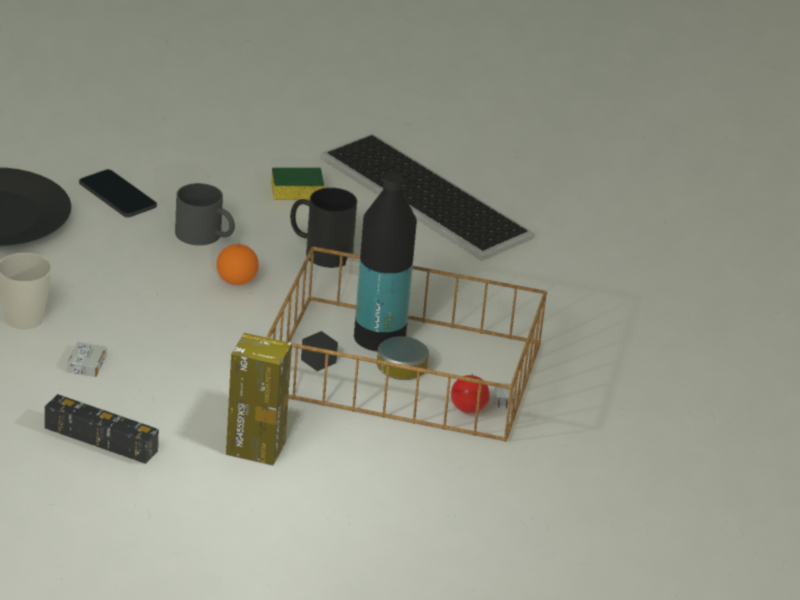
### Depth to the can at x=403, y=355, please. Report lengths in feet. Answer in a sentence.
The can at x=403, y=355 appears at a camera distance of 15.1 feet.

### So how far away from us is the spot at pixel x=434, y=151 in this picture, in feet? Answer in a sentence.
From the viewpoint of this photo, the spot at pixel x=434, y=151 is 17.2 feet away.

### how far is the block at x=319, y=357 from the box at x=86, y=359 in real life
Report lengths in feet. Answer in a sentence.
The vector from the box at x=86, y=359 to the block at x=319, y=357 has a length of 1.2 feet.

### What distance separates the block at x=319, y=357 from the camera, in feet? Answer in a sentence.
From the viewpoint of this photo, the block at x=319, y=357 is 15.1 feet away.

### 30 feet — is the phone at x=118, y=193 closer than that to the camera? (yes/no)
yes

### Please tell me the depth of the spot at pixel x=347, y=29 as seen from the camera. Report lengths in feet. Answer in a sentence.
The z-distance from the camera to the spot at pixel x=347, y=29 is 18.5 feet.

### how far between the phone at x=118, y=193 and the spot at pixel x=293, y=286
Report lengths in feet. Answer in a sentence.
The spot at pixel x=293, y=286 lies at a distance from the phone at x=118, y=193 of about 1.8 feet.

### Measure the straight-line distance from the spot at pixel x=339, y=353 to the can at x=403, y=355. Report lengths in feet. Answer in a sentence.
The 3D distance between the spot at pixel x=339, y=353 and the can at x=403, y=355 comes to 0.6 feet.

